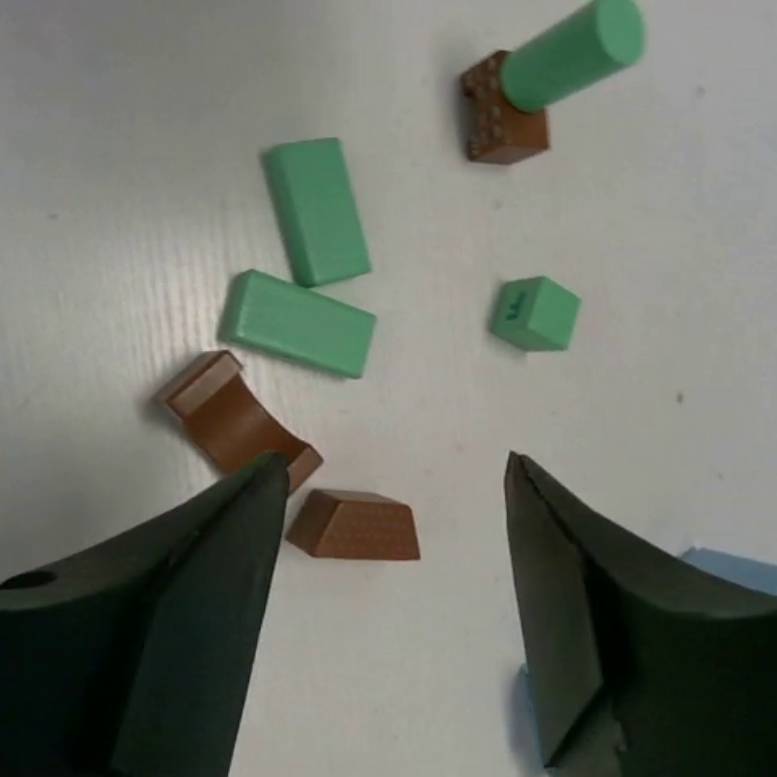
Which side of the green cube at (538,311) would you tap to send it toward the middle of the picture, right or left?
Right
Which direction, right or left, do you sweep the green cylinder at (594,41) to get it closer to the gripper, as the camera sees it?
Left
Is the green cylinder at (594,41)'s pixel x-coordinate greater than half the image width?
Yes
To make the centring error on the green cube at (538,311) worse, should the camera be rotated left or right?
Left
